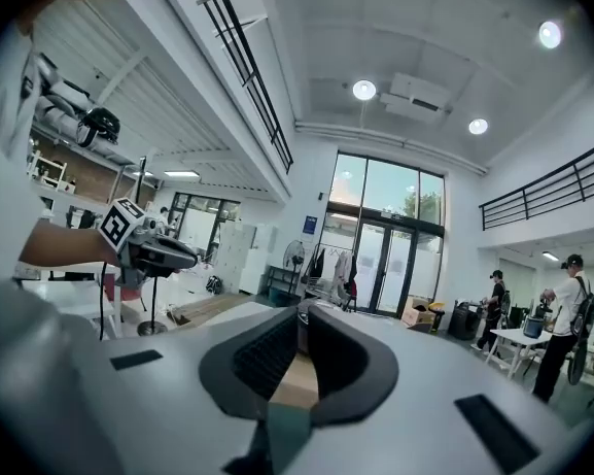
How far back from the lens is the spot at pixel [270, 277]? Around 12.5 feet.
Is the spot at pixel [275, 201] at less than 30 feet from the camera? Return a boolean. true
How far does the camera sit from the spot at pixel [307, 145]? Close to 14.0 feet.
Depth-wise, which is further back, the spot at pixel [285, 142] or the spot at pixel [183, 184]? That's the spot at pixel [183, 184].
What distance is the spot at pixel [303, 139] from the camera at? 14.1 feet from the camera.
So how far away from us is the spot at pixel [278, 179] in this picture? 10.5 feet.
